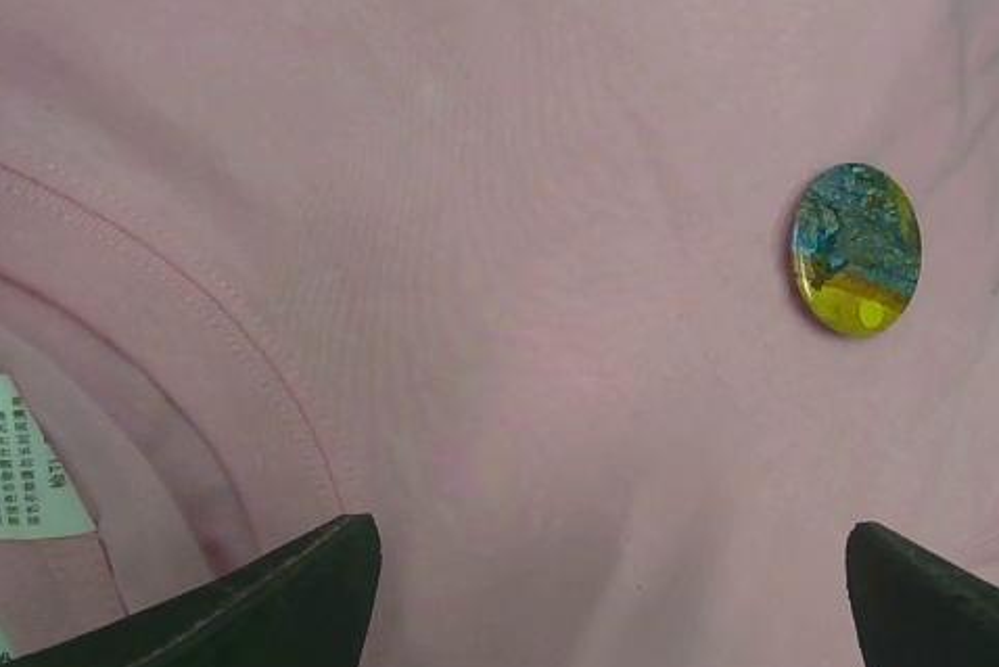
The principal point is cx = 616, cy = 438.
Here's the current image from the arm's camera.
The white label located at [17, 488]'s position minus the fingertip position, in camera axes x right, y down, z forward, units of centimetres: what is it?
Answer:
-11.1, -0.9, 0.2
